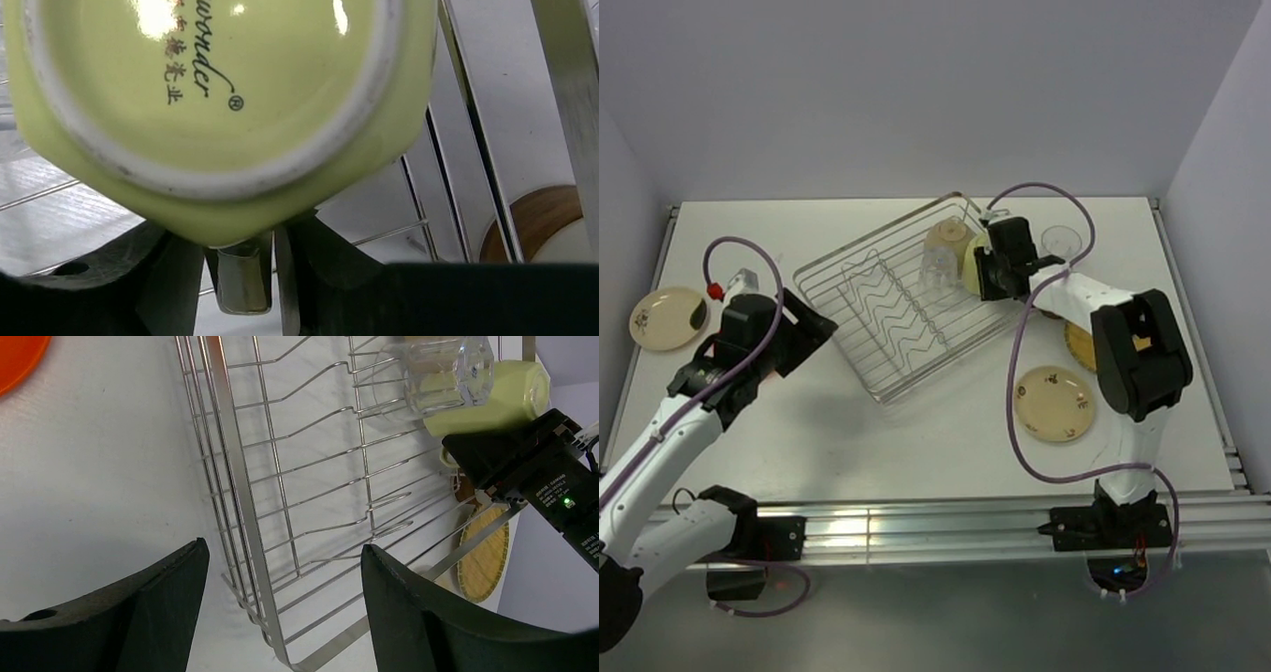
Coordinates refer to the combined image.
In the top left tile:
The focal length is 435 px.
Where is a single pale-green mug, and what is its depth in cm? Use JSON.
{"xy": [224, 41], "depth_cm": 5.8}
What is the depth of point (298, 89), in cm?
5.8
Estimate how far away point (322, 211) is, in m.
0.20
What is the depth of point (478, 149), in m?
0.19
